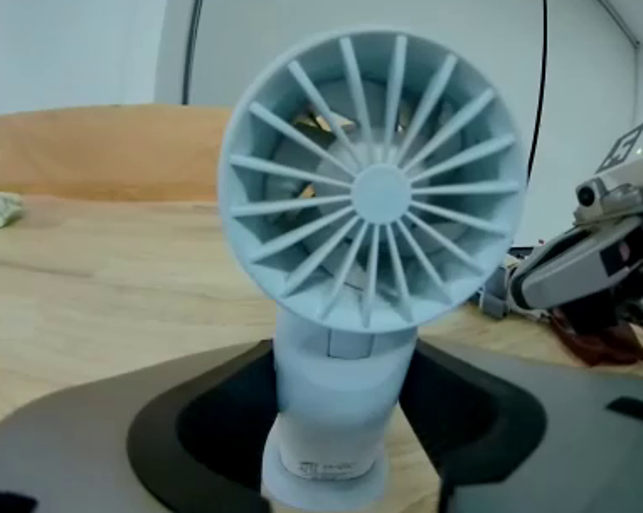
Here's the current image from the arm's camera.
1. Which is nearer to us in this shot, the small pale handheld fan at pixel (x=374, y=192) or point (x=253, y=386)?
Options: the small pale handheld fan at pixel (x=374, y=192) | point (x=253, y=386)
the small pale handheld fan at pixel (x=374, y=192)
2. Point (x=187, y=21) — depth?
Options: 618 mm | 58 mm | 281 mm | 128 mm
618 mm
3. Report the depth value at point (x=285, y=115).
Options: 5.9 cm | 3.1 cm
5.9 cm
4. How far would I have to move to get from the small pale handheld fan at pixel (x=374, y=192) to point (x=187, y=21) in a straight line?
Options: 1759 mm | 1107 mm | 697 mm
1107 mm
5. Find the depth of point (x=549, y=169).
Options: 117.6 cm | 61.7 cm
117.6 cm
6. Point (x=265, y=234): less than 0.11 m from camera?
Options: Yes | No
Yes
